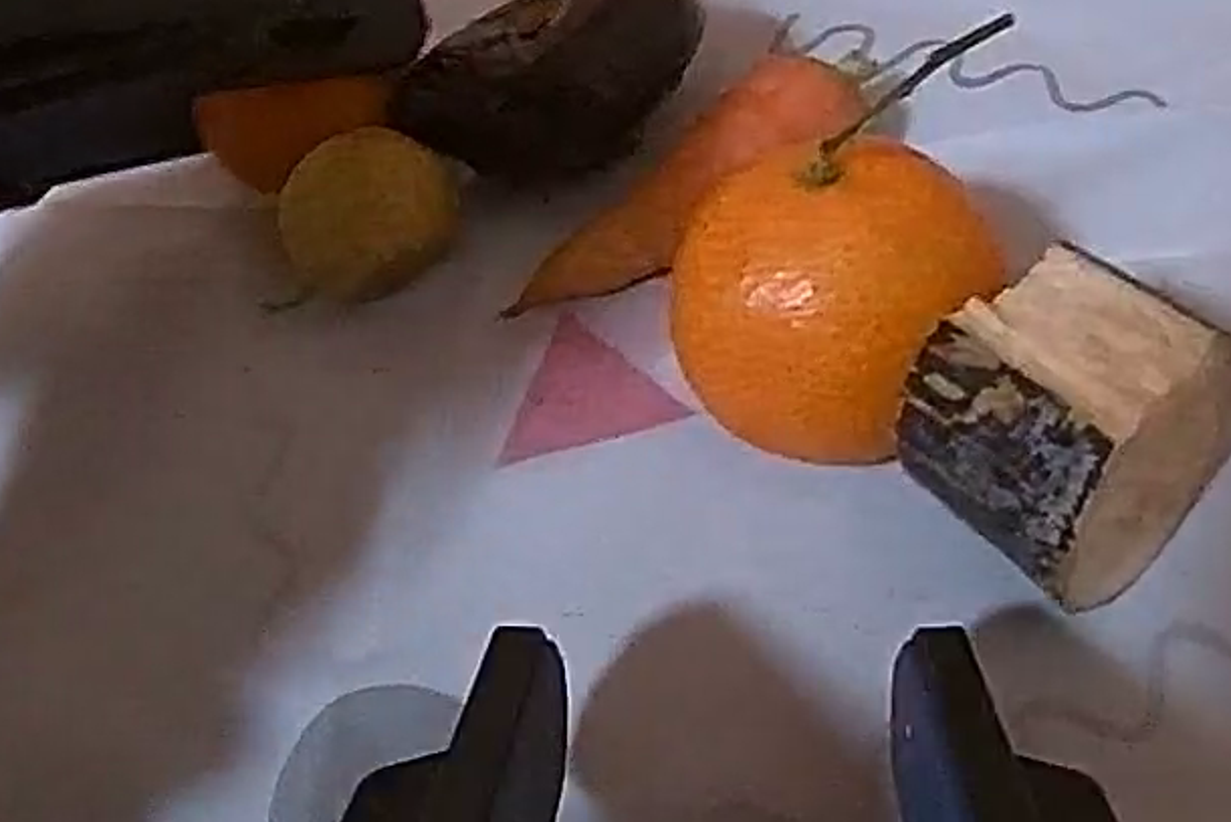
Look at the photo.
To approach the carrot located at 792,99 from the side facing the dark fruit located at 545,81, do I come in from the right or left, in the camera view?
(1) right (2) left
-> 2
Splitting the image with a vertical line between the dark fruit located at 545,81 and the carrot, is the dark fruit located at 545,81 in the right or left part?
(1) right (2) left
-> 2
